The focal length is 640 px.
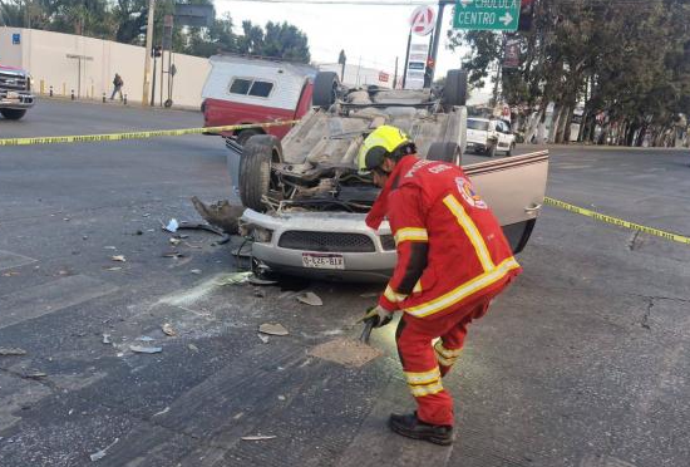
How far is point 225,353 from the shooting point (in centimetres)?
401

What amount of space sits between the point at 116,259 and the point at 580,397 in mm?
4117

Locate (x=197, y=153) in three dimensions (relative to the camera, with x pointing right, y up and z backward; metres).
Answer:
(-3.47, 1.87, -15.03)

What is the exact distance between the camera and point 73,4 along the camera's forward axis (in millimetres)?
47857

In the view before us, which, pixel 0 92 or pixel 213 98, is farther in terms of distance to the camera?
pixel 0 92

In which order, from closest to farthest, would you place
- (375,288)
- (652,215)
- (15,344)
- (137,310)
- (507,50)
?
1. (15,344)
2. (137,310)
3. (375,288)
4. (652,215)
5. (507,50)

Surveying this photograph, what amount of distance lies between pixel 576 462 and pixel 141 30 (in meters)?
55.9

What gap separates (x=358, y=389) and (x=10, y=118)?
1679cm

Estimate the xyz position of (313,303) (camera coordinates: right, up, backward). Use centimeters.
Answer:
(-26, -56, -511)

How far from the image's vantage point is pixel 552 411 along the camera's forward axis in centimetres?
362

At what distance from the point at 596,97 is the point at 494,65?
919 centimetres

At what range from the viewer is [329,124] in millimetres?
7000

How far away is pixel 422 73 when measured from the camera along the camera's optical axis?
24.2 metres

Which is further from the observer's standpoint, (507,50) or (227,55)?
(507,50)

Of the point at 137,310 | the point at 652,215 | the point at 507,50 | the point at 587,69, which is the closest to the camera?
the point at 137,310

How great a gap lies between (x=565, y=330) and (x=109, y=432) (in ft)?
11.4

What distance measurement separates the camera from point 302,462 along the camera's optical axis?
2.89 meters

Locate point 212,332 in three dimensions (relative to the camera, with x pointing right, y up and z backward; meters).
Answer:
(-0.90, -0.67, -4.35)

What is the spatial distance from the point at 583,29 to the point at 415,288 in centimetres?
3539

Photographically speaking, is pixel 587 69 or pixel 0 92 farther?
pixel 587 69

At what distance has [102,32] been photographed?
48.5 meters

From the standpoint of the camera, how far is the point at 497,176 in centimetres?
551

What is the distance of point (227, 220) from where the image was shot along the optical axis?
23.2 ft
